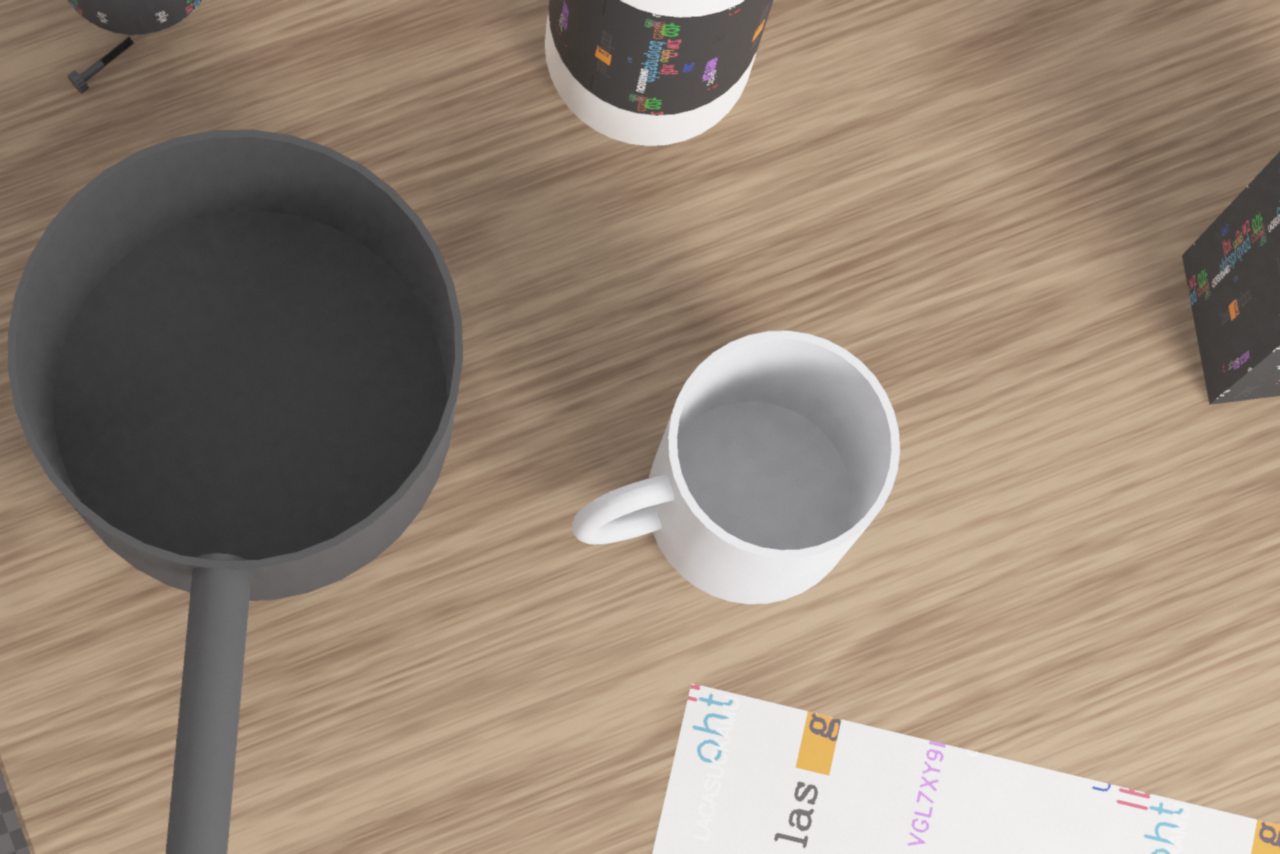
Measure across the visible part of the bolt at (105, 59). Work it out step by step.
Actual size ≈ 3.1 cm
Opposite edges: (73, 85), (131, 39)
Size in the image = √((131 - 73)² + (85 - 39)²) = 74 px
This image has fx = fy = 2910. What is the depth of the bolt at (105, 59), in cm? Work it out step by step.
Depth = focal length · actual size / size in the image = 2910 · 3.1 / 74 = 121.9 cm
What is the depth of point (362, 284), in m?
1.192
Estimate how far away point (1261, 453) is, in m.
1.208
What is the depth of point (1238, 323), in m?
1.157
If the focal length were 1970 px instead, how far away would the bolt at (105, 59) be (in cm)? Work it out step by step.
Depth = focal length · actual size / size in the image = 1970 · 3.1 / 74 = 82.5 cm
